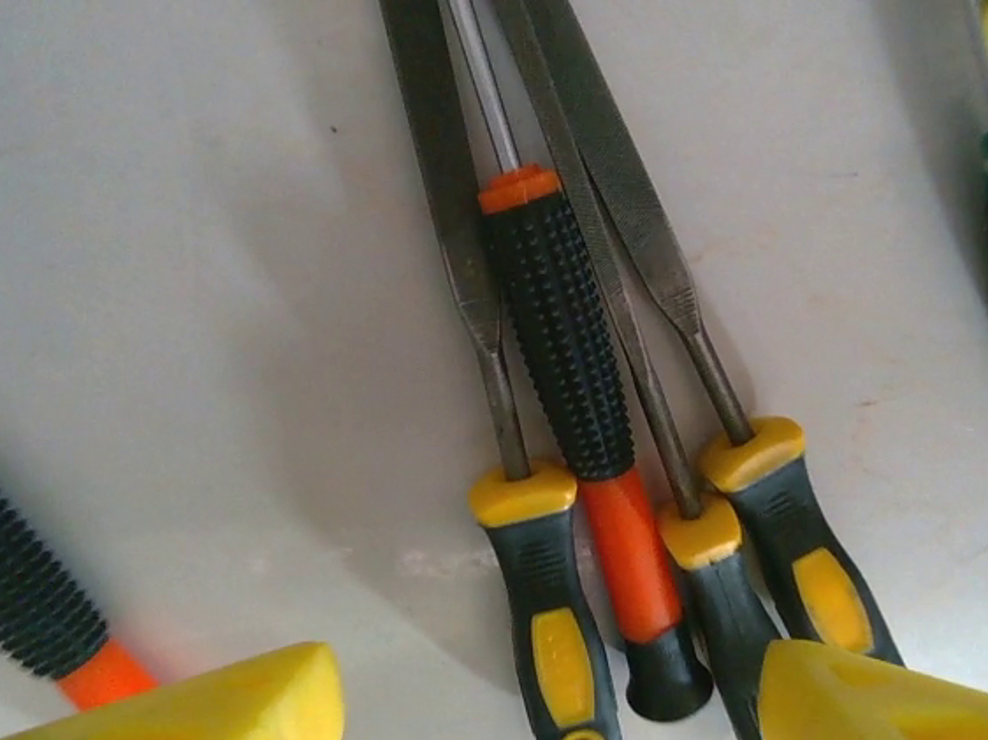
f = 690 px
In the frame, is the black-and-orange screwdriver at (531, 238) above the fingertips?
Yes.
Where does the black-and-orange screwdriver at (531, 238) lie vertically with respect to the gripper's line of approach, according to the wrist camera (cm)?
5.4 cm up.
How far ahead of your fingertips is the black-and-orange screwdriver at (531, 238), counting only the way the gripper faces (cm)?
2.4 cm.
